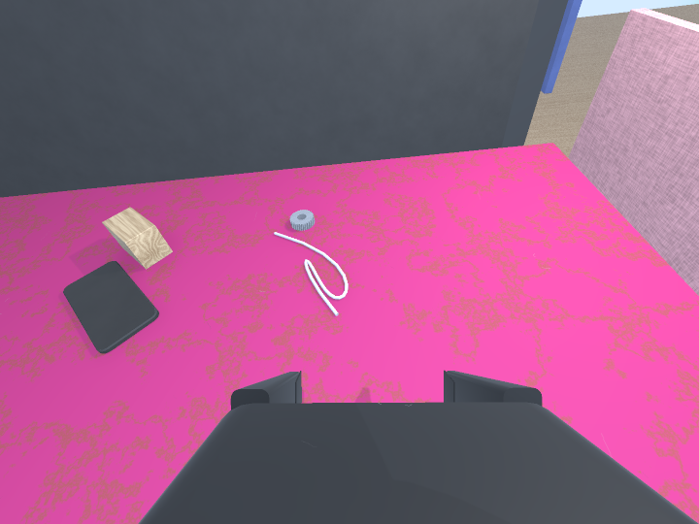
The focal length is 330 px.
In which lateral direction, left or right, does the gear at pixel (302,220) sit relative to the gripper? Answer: Left.
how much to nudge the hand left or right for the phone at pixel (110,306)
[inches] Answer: Left 13.0 inches.
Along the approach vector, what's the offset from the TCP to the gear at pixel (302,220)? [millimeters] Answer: Approx. 377 millimeters.
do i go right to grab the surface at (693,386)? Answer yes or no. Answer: Yes.
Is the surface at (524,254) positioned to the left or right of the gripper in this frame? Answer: Right.
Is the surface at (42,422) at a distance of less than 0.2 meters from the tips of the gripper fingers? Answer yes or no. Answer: No.
